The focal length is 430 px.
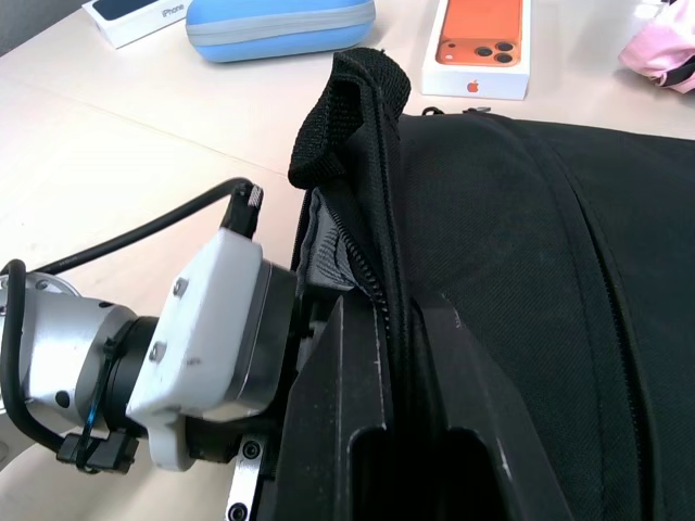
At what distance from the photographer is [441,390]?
61mm

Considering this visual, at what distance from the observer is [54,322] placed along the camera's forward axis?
0.520 feet

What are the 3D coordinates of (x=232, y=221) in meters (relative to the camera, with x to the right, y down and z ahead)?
(-0.041, -0.013, 0.151)

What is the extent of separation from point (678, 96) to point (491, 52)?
0.17 m

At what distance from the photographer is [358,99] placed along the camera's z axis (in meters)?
0.10

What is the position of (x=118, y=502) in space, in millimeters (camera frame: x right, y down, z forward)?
(-121, 128, 224)

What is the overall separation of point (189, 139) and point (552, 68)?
35.4 cm

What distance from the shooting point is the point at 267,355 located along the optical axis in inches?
4.84

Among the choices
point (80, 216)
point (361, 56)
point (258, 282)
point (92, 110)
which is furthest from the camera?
point (92, 110)

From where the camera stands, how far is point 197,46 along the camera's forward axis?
0.45 meters

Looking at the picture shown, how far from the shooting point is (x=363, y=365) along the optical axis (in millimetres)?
64

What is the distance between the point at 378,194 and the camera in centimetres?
8.0

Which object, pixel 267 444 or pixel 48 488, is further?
pixel 48 488

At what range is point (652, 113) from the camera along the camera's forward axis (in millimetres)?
359

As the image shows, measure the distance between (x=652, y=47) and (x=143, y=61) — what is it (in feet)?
1.74

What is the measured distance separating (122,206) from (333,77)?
12.58 inches

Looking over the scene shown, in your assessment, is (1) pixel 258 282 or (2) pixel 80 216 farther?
(2) pixel 80 216

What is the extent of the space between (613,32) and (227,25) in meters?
0.40

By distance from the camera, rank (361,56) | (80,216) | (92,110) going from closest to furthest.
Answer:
1. (361,56)
2. (80,216)
3. (92,110)

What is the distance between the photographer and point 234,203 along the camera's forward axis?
15.5 centimetres

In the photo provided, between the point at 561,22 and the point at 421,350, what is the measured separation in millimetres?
527

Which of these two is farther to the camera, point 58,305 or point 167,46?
point 167,46

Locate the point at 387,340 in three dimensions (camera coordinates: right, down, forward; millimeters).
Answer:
(6, 13, 71)
